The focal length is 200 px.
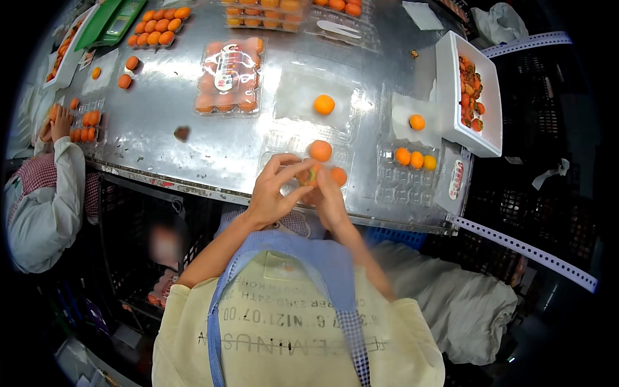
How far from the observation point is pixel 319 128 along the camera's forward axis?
0.481 metres

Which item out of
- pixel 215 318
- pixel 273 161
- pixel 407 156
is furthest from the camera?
pixel 407 156

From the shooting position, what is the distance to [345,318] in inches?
7.35

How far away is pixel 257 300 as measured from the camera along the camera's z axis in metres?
0.190

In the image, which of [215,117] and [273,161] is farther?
[215,117]

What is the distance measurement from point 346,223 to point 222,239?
21.7 centimetres

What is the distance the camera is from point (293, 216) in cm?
41.6

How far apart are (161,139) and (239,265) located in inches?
16.94

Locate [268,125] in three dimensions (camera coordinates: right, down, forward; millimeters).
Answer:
(-94, -163, 463)

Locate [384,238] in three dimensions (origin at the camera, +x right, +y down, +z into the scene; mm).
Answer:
(558, 334, 1332)

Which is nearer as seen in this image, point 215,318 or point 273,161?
point 215,318

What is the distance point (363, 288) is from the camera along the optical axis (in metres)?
0.243

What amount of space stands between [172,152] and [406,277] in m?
1.098

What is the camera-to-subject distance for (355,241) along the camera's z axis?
35.4 cm

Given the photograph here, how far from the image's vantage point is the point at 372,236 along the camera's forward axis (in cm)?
129.8

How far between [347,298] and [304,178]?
198 millimetres

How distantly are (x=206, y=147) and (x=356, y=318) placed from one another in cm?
46.9

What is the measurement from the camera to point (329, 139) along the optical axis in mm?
487

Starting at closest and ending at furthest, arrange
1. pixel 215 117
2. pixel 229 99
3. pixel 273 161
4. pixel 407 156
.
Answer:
pixel 273 161, pixel 229 99, pixel 215 117, pixel 407 156

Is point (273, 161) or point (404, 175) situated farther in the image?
point (404, 175)

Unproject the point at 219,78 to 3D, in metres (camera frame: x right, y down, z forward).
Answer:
(-0.205, -0.266, 0.380)

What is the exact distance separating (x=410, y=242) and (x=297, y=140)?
131.2 cm

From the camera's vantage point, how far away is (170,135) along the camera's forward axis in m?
0.415
